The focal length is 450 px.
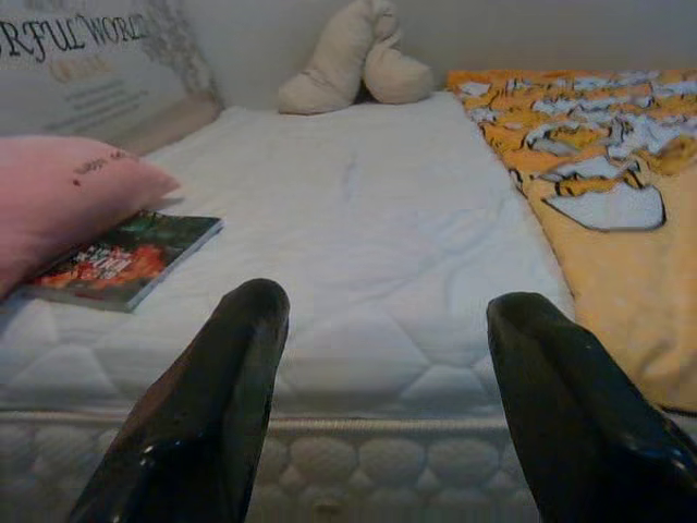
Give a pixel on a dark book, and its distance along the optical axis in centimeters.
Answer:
(124, 259), 54.3 centimeters

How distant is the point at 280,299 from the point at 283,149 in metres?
0.903

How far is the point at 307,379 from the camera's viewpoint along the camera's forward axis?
1.345 feet

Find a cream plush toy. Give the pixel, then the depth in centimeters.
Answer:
(358, 60), 127.9 centimeters

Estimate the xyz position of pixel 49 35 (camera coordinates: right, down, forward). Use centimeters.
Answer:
(-59.4, -44.8, 87.2)

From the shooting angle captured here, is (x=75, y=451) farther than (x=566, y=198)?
No

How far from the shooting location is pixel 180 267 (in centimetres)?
53.1

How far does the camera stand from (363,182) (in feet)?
2.402

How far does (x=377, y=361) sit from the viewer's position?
1.349ft

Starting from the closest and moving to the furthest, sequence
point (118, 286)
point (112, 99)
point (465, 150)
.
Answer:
point (118, 286) < point (465, 150) < point (112, 99)

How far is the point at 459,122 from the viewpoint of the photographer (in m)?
1.016

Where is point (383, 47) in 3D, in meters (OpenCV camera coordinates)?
(0.089, -0.618, 1.272)

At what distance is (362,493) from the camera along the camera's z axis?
1.435 feet

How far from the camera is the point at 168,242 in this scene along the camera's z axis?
1.894 feet

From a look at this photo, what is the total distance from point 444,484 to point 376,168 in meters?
0.526

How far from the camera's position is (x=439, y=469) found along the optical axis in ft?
1.368

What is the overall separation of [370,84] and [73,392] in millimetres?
1125

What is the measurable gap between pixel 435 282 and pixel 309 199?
0.293 m

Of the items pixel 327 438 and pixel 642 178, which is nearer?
pixel 327 438
